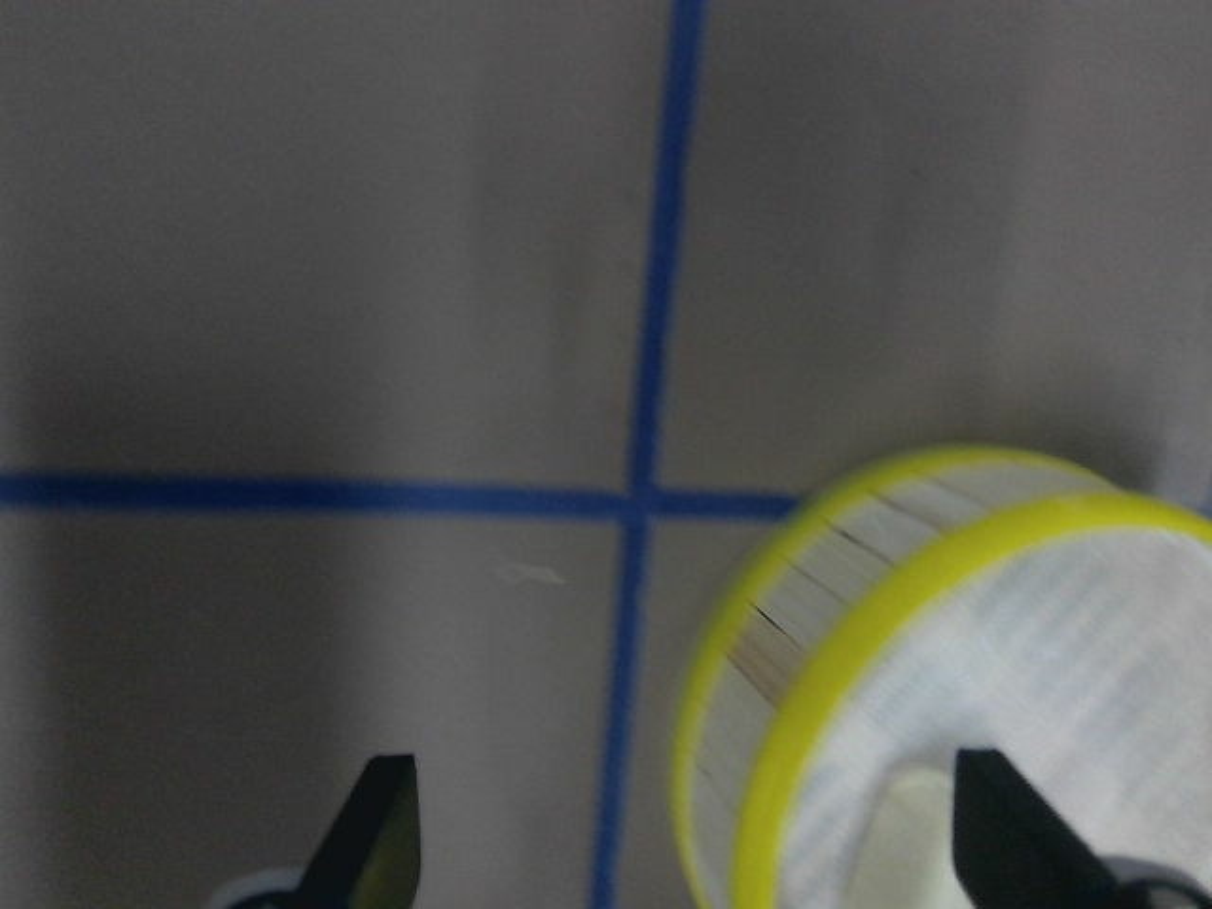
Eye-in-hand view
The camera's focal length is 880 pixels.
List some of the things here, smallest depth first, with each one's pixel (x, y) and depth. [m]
1. white object: [904, 860], 0.277 m
2. yellow and white basket: [1055, 616], 0.300 m

